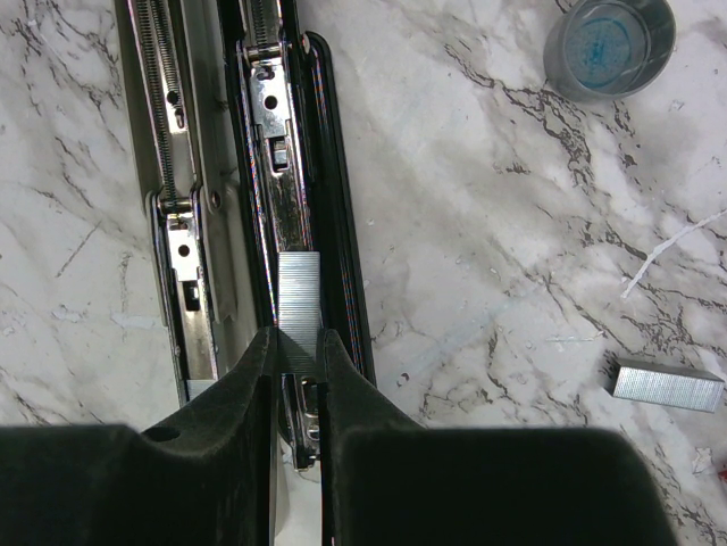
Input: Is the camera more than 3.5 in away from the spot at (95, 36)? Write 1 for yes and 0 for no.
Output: 1
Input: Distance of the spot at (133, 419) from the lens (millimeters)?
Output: 204 mm
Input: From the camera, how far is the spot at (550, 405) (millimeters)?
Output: 193 mm
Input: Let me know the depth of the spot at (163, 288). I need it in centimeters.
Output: 16.5 cm
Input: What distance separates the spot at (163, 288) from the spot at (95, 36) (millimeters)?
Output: 97 mm
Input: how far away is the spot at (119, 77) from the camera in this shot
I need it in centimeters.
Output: 17.5 cm
